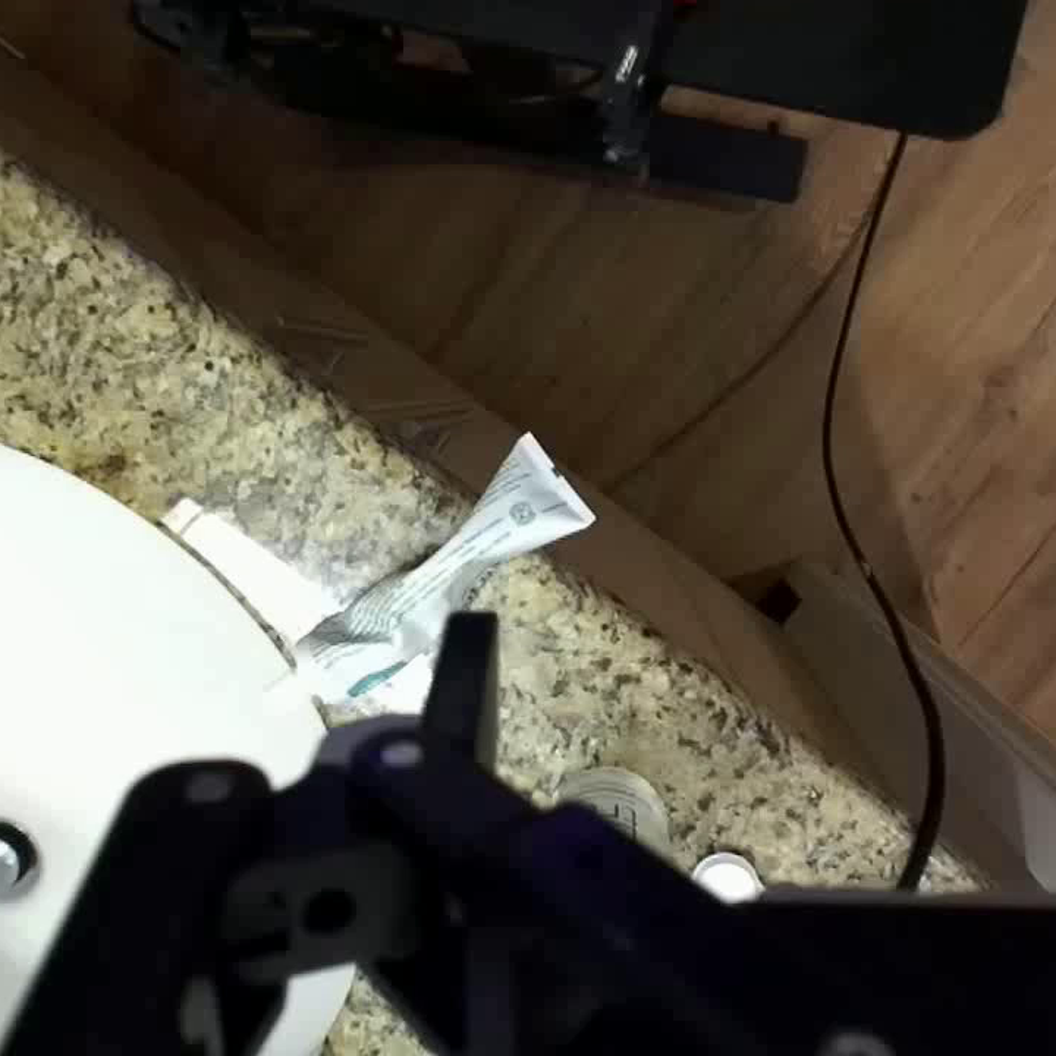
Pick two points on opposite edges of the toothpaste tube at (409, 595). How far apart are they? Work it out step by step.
True size ≈ 14.1 cm
Opposite edges: (304, 679), (561, 476)
Size in the image = √((561 - 304)² + (679 - 476)²) = 328 px
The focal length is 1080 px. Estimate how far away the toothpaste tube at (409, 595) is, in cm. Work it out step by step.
Depth = focal length × true size / size in the image = 1080 × 14.1 / 328 = 46.4 cm
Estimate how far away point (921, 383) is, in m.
1.348
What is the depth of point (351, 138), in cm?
133.9
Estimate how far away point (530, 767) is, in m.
0.489
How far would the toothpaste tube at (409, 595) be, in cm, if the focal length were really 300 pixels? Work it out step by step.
Depth = focal length × true size / size in the image = 300 × 14.1 / 328 = 12.9 cm
